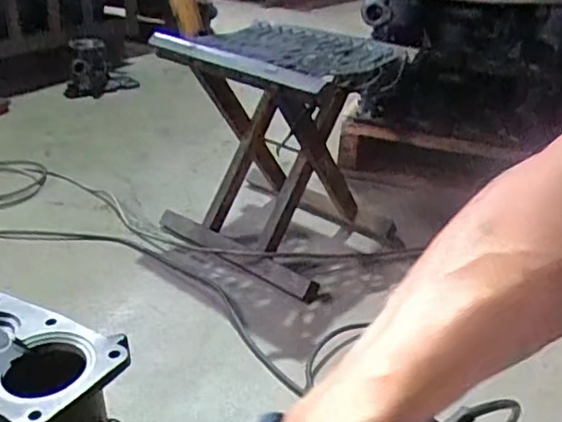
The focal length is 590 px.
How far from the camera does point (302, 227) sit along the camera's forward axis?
0.961 m

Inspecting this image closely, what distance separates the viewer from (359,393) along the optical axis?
254 millimetres

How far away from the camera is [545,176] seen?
11.84 inches

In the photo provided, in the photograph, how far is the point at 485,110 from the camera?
112.3cm

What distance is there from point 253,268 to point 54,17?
0.981 m

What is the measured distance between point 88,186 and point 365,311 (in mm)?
622

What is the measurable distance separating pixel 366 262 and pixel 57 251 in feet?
1.587

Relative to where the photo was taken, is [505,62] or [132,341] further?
[505,62]

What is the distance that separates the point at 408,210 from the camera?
1.032 metres

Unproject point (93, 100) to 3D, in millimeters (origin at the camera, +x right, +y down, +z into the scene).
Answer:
(-500, -295, 1581)

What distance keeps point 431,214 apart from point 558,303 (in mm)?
749

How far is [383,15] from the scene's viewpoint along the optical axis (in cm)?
103.1

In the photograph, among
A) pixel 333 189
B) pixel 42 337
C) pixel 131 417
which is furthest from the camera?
pixel 333 189

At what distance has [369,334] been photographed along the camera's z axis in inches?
11.22

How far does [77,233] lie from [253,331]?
0.386 metres

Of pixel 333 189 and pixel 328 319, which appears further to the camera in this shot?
pixel 333 189

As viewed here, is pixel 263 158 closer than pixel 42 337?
No

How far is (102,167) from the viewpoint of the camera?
1.178m

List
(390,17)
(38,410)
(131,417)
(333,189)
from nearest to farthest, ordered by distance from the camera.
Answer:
(38,410) < (131,417) < (333,189) < (390,17)

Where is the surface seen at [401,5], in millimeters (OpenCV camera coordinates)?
(210, -358, 1031)

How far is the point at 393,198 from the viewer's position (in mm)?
1086

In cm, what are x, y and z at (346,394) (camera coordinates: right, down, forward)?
(2.8, 8.0, 25.6)

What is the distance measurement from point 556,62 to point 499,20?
0.599 feet
